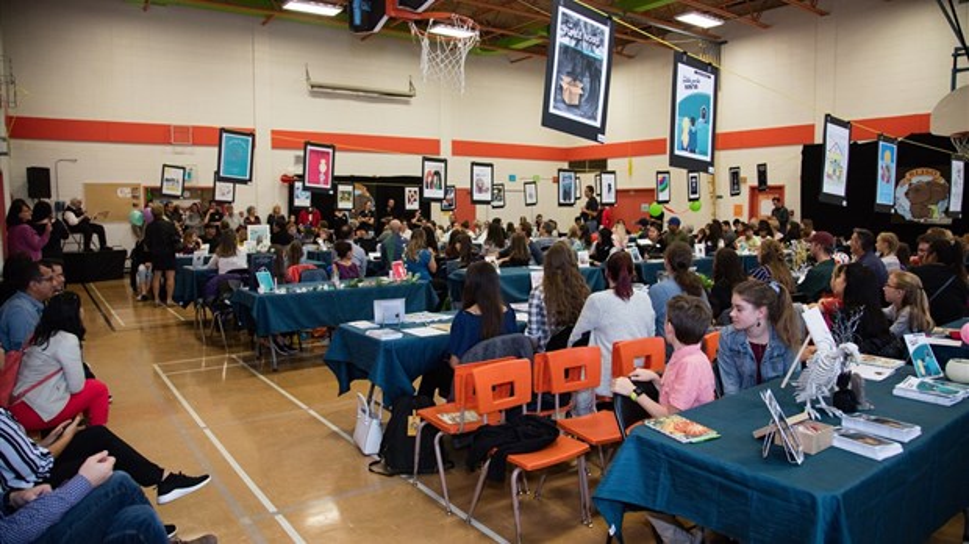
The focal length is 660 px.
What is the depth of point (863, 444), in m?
2.115
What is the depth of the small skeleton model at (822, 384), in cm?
247.3
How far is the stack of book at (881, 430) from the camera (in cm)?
226.6
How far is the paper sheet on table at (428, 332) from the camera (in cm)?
448.0
